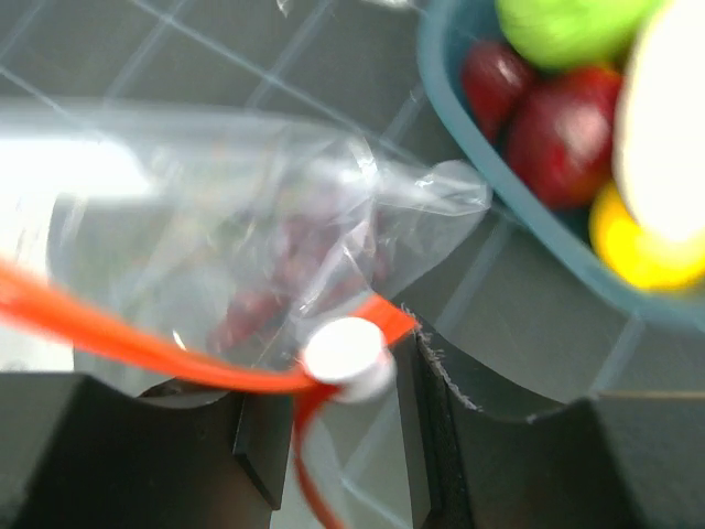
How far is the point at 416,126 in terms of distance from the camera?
31.7 cm

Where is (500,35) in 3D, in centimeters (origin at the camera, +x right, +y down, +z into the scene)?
(9.5, -14.8, 27.8)

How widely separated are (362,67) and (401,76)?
30 millimetres

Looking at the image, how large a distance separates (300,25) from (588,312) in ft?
0.985

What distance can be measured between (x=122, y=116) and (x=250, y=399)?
333 mm

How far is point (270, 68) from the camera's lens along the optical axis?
1.084ft

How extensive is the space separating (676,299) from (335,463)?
0.224 meters

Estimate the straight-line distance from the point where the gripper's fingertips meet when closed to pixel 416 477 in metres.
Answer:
0.062

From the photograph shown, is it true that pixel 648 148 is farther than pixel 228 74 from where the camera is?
No

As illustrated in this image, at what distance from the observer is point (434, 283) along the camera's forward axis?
0.300 m

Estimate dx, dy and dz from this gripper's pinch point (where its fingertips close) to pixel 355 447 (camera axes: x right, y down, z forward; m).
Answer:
(0.003, 0.106, 0.139)

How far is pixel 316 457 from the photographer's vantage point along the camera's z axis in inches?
11.40

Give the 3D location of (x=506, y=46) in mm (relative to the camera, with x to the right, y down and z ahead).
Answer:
(96, -136, 269)

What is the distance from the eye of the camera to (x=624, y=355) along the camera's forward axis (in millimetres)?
286

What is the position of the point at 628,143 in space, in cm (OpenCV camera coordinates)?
(13.7, -6.0, 21.3)

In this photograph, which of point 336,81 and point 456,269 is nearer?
point 456,269

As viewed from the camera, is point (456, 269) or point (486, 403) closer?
point (486, 403)

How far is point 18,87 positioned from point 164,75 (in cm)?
12.1

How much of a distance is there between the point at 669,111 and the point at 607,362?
16.3 cm

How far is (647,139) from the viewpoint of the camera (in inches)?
8.12

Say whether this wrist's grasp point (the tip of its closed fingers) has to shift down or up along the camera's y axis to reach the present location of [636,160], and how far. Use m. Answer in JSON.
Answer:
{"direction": "up", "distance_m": 0.069}

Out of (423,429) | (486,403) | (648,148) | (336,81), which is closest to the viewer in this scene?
(486,403)

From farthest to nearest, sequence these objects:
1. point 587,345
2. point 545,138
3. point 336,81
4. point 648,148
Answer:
point 336,81 > point 587,345 > point 545,138 > point 648,148

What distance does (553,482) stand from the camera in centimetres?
3.9

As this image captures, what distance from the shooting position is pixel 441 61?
0.241 meters

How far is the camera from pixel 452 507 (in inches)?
2.87

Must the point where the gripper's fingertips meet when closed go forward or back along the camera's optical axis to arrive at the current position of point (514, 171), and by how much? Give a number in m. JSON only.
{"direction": "forward", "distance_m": 0.118}
